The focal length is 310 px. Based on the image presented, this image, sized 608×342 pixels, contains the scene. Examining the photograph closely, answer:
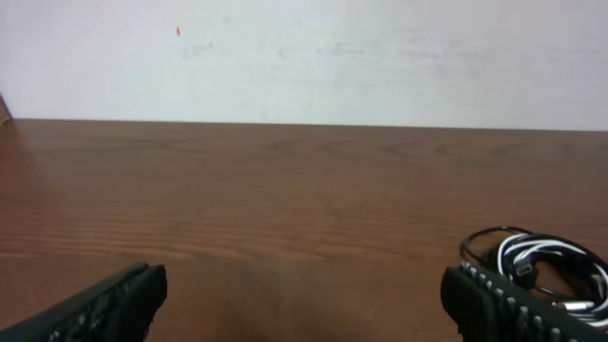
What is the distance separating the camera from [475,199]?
0.418 metres

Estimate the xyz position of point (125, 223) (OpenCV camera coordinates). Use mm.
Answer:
(-208, 60, 354)

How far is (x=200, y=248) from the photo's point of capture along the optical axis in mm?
326

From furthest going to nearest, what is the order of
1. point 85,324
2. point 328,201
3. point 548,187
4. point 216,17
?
point 216,17
point 548,187
point 328,201
point 85,324

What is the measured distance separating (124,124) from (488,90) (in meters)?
0.702

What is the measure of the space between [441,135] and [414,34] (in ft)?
0.630

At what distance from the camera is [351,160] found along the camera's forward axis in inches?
19.68

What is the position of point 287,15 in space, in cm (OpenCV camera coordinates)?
(-3.3, -26.7, 52.7)

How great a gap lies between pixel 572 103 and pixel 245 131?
25.37 inches

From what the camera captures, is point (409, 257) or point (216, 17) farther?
point (216, 17)

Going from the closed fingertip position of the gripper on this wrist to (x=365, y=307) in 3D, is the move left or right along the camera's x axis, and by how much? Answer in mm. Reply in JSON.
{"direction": "right", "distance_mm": 53}

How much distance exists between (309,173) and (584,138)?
1.878 feet

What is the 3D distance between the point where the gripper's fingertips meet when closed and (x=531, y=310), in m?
0.058

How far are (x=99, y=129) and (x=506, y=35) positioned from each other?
2.482ft

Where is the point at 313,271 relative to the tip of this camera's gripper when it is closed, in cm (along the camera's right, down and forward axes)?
(0.8, 6.5, 20.9)

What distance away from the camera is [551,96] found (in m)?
0.597

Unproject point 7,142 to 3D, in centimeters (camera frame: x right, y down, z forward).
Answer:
(-50.3, -5.0, 51.4)

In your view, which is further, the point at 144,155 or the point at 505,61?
the point at 505,61

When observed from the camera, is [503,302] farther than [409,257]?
No

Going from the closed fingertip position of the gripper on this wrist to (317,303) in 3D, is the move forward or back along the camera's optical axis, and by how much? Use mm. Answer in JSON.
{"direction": "forward", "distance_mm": 178}

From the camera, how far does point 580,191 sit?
1.455 ft

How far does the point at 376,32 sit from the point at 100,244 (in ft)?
1.693

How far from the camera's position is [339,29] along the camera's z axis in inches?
21.16

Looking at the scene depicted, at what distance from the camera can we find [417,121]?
61.9 cm

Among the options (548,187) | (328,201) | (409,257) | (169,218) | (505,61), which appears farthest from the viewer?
(505,61)

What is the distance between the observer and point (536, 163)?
0.512 m

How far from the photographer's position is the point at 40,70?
555mm
